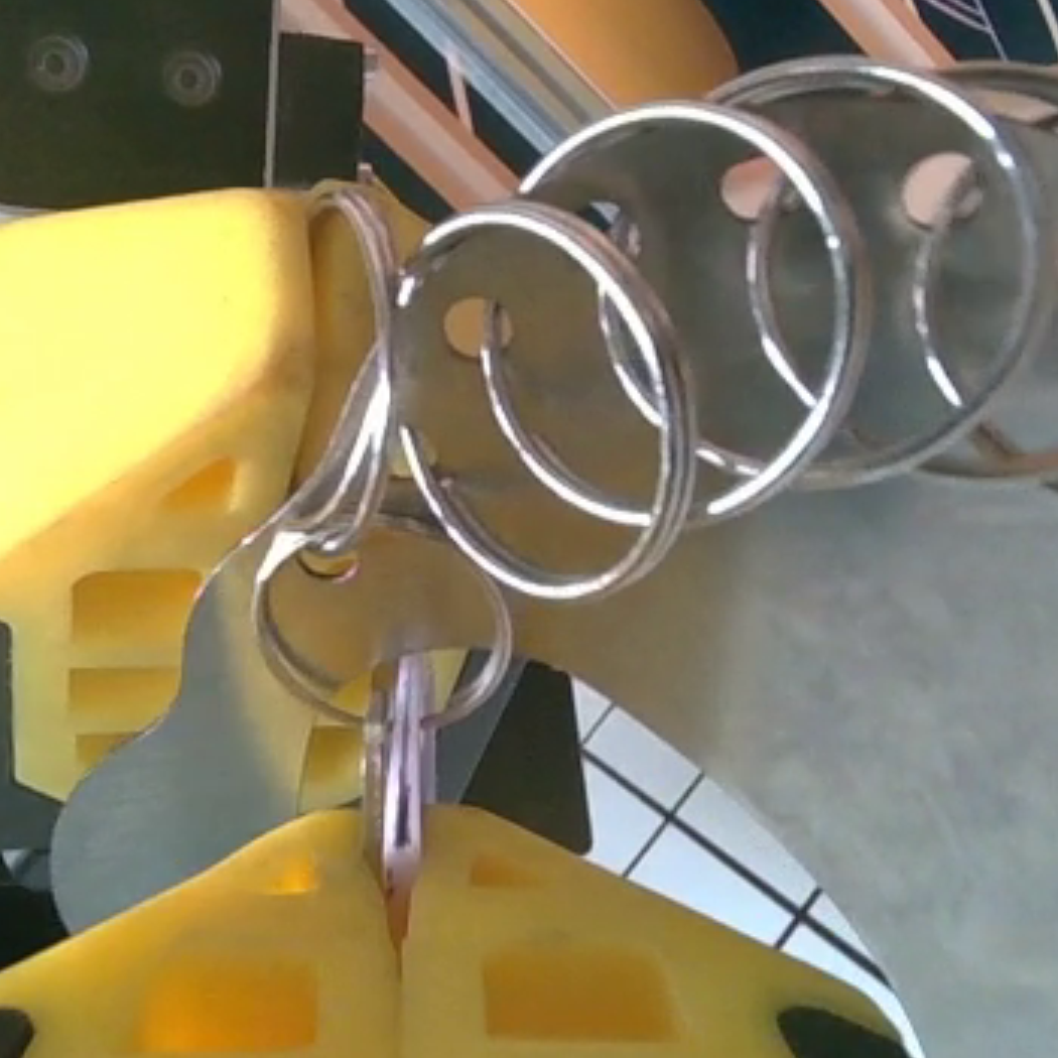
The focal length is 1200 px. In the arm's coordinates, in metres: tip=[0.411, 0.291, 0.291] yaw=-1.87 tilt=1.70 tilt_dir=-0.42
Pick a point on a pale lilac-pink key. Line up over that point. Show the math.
Pale lilac-pink key: pixel (397, 763)
Where the gripper would land: (400, 882)
Error right in the image ≈ 0.008 m
Error up in the image ≈ -0.001 m
Image right, in the arm's axes = (cos(yaw), sin(yaw)) = (cos(-1.87), sin(-1.87)) = (-0.295, -0.956)
Image up, in the arm's axes = (-sin(yaw), cos(yaw)) = (0.956, -0.295)
Move = error right * image right + error up * image up = 0.008 * (-0.295, -0.956) + (-0.001) * (0.956, -0.295) = (-0.003, -0.007) m
New position = tip + move = (0.411, 0.291) + (-0.003, -0.007) = (0.408, 0.284) m
Distance to move = sqrt((-0.003)^2 + (-0.007)^2) = 0.008 m
Already lined up (within 0.02 m)? 0.008 < 0.02, so yes
